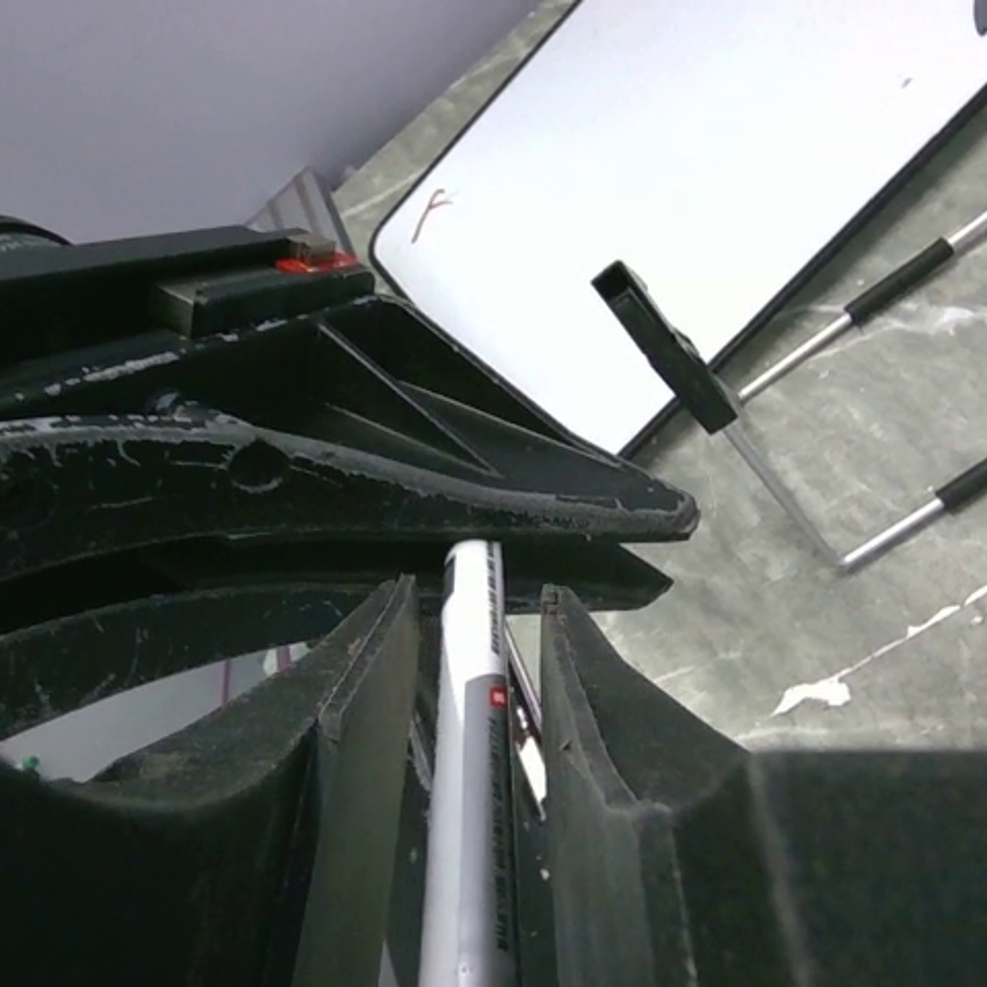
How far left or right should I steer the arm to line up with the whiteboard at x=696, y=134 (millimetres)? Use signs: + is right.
+112

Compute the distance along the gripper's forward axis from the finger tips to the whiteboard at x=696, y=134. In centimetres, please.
40.9

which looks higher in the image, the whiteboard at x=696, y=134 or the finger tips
the whiteboard at x=696, y=134

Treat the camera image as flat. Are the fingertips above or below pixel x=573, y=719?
above

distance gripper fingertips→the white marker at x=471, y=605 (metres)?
0.010

